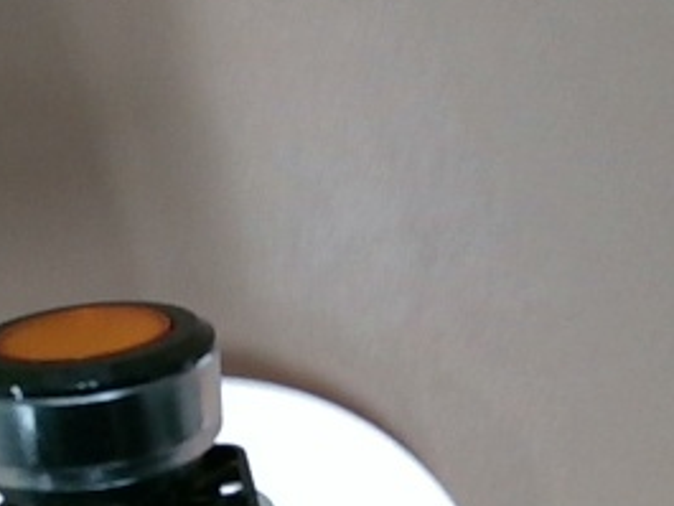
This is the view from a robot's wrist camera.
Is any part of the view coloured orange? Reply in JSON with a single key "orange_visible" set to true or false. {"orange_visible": true}
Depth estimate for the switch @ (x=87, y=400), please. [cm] 11.8 cm
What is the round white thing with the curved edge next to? A push button with a metallic ring
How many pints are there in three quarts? Six pints
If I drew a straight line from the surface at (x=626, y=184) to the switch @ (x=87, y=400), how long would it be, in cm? 22.4 cm
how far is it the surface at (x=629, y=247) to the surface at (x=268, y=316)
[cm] 11.0 cm
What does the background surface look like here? It is a plain, greyish-beige surface with soft shadows.
